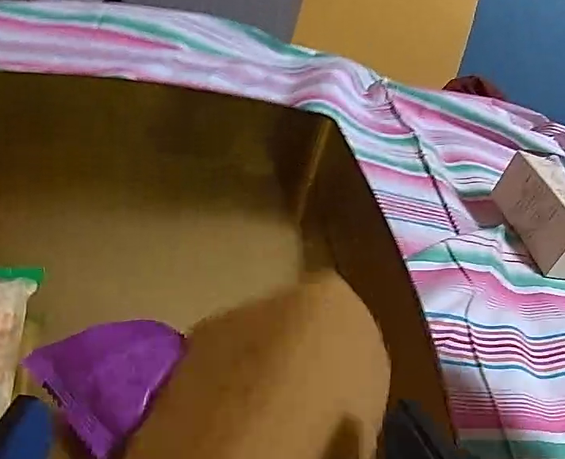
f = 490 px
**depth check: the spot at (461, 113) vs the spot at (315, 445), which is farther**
The spot at (461, 113).

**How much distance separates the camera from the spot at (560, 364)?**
Around 10.4 inches.

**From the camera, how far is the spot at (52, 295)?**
Around 8.0 inches.

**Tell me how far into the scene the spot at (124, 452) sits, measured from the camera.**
Around 4.7 inches.

